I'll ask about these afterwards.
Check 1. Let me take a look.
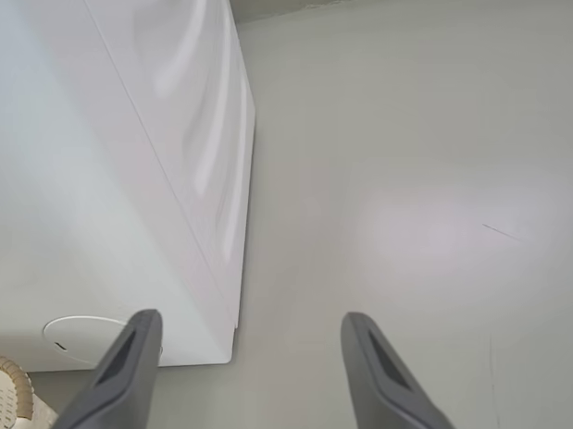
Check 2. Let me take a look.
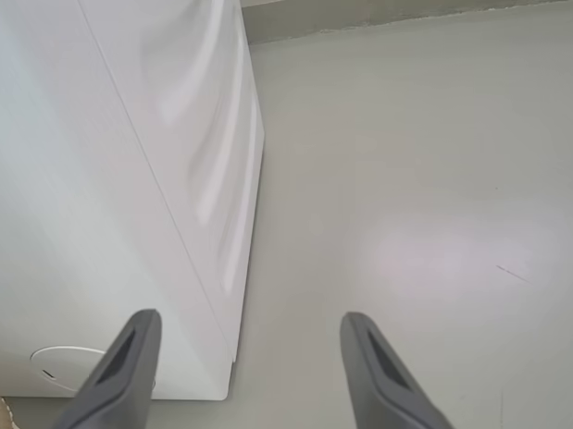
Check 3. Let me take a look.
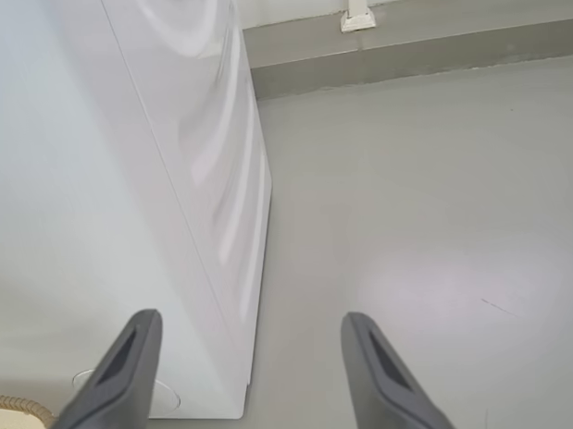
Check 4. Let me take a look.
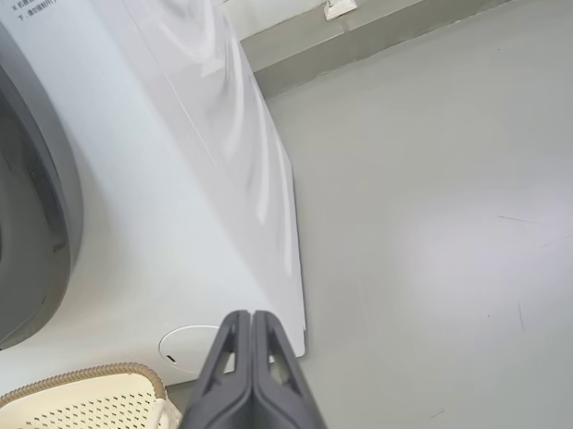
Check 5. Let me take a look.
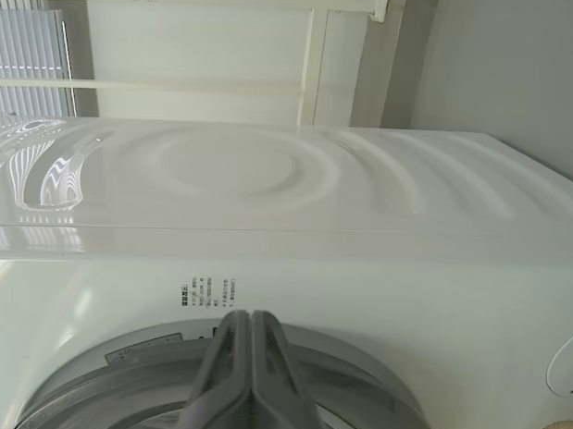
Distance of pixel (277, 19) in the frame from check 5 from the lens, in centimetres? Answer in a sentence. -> I'd estimate 111.5 centimetres.
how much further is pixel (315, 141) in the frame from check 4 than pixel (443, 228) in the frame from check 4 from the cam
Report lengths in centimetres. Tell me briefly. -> Looks like 28.7 centimetres.
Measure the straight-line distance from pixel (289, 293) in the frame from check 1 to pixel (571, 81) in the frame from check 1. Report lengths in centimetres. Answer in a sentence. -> I'd say 48.1 centimetres.
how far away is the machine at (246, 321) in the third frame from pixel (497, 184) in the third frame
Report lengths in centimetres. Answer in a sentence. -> They're about 43.2 centimetres apart.
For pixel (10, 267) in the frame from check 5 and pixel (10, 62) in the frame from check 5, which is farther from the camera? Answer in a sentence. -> That's pixel (10, 62) in the frame from check 5.
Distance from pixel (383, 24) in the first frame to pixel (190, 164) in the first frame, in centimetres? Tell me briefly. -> ~62.1 centimetres
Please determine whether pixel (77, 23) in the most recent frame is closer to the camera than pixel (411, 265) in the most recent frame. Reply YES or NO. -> NO.
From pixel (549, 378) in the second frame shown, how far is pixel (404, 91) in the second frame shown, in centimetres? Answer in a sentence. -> That's roughly 48.9 centimetres.
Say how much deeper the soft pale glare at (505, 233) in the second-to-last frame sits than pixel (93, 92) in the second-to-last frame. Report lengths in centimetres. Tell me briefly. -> 26.7 centimetres, approximately.
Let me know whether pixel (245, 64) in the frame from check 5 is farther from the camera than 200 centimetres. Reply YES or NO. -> NO.
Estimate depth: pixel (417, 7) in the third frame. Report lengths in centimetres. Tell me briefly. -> 106.5 centimetres or so.
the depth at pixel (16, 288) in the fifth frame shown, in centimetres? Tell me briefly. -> 33.7 centimetres.
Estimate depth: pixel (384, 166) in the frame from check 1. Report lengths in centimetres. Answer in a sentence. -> The camera is 59.2 centimetres from pixel (384, 166) in the frame from check 1.
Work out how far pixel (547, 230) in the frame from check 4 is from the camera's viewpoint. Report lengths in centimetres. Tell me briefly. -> 55.4 centimetres.
